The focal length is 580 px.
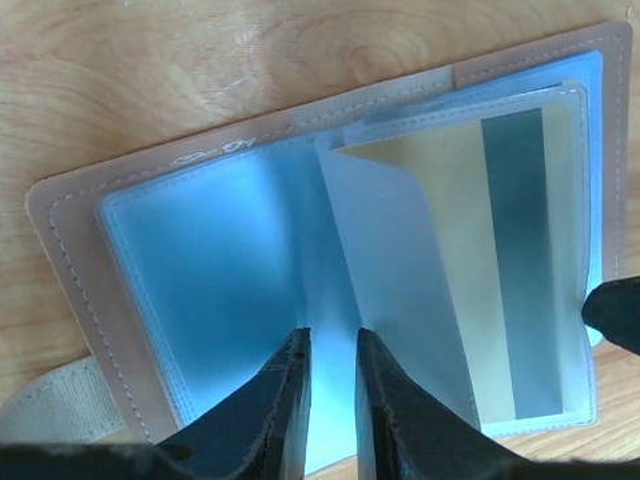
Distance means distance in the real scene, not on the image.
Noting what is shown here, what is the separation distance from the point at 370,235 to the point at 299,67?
0.145 ft

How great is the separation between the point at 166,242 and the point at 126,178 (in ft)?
0.055

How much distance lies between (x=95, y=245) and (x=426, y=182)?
81 mm

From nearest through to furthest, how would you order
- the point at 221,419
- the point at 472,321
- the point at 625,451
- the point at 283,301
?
1. the point at 221,419
2. the point at 283,301
3. the point at 472,321
4. the point at 625,451

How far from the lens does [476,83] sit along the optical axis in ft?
0.499

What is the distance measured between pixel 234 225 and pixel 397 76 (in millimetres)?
54

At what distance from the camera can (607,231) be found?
0.186 metres

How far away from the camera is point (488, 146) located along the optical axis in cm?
15.0

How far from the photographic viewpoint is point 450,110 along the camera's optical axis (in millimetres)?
146

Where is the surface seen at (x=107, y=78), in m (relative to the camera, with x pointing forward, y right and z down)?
(0.119, -0.043, -0.032)

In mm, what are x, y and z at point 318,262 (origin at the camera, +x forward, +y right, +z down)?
(146, 0, 6)

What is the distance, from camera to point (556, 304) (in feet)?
0.566

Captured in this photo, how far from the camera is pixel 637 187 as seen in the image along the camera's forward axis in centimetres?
18.8

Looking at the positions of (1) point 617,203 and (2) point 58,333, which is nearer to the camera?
(2) point 58,333

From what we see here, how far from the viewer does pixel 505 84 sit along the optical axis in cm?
15.4

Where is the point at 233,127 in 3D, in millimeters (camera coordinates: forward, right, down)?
(131, -19, -25)

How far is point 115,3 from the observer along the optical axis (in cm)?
11.6

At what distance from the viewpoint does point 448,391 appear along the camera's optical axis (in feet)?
0.557

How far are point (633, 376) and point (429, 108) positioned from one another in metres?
0.148

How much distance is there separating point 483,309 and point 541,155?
0.046 metres

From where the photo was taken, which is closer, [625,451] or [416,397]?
[416,397]

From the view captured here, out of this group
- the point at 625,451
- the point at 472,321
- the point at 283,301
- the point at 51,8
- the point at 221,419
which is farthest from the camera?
the point at 625,451
